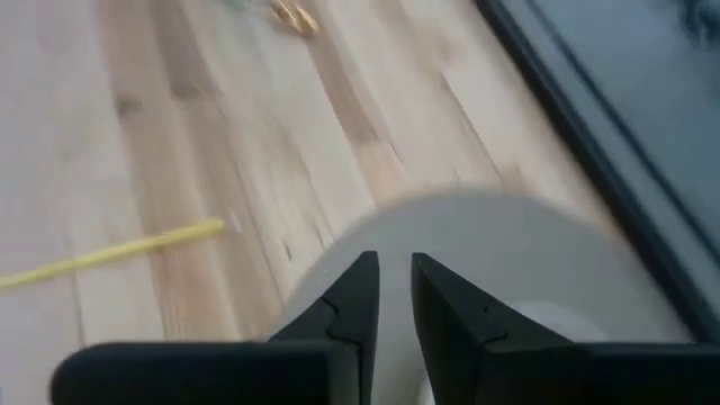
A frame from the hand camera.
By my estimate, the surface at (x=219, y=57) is 0.337 m from the camera.
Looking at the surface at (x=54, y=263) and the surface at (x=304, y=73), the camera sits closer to the surface at (x=54, y=263).
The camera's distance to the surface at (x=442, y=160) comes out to 0.343 m.
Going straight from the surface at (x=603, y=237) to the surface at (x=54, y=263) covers 0.447 m.
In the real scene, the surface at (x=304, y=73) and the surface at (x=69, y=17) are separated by 0.208 m, point to point.
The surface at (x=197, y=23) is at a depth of 0.347 m.
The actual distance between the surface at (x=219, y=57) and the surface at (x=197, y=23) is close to 0.046 m.
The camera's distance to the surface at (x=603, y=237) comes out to 0.346 m.
